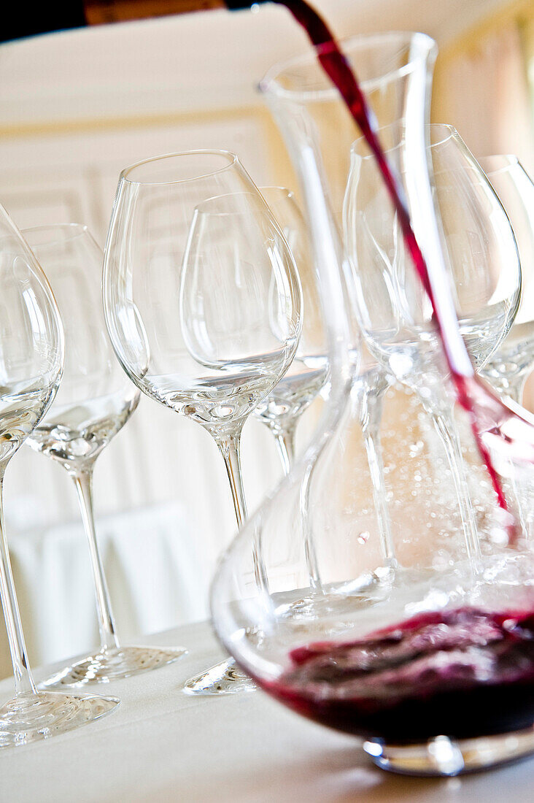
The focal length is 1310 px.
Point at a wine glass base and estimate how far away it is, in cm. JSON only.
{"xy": [113, 666], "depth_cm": 65.2}
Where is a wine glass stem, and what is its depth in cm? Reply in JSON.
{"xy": [95, 559], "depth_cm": 66.7}
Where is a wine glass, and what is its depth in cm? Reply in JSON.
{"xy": [200, 306], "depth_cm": 57.1}
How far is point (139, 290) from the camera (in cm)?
56.8
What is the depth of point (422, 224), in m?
0.457
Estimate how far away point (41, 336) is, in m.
0.566
